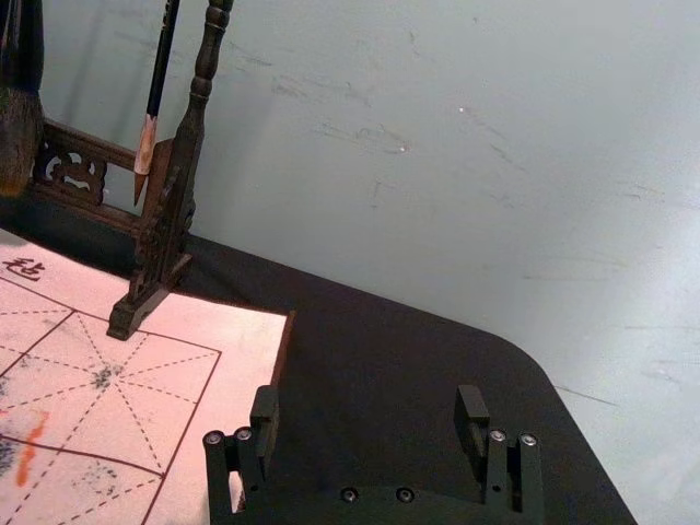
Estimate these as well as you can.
Q1. depth from camera for the surface at (455, 266)
[mm]
A1. Approx. 448 millimeters.

Q2. depth from camera for the surface at (72, 57)
[mm]
A2. Approx. 374 millimeters.

Q3. depth from camera for the surface at (466, 155)
[mm]
A3. Approx. 405 millimeters.

Q4. depth from camera for the surface at (23, 195)
[mm]
A4. Approx. 289 millimeters.

